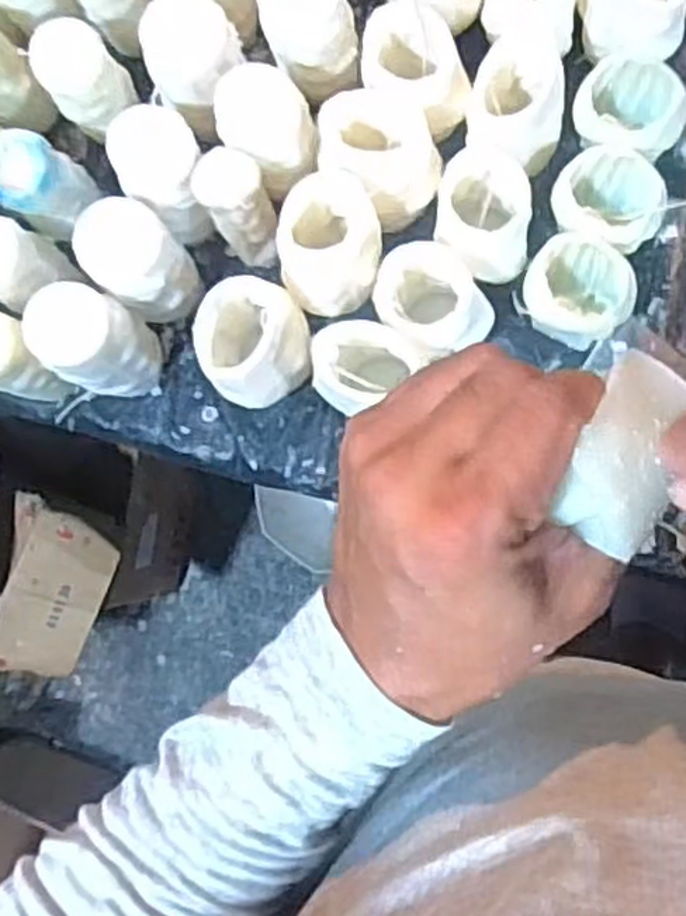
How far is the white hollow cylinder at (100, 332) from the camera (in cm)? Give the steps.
Endpoints: (25, 306), (160, 376)
True size ≈ 11.0 cm
Size in pixels = sqrt((160 - 25)^2 + (376 - 306)^2) = 152 px
Focal length ≈ 890 px
Depth = focal length * true size / size in pixels = 890 * 11.0 / 152 = 64.4 cm
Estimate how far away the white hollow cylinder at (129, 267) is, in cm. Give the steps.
Endpoints: (87, 207), (187, 316)
True size ≈ 10.8 cm
Size in pixels = sqrt((187 - 87)^2 + (316 - 207)^2) = 148 px
Depth = focal length * true size / size in pixels = 890 * 10.8 / 148 = 64.9 cm
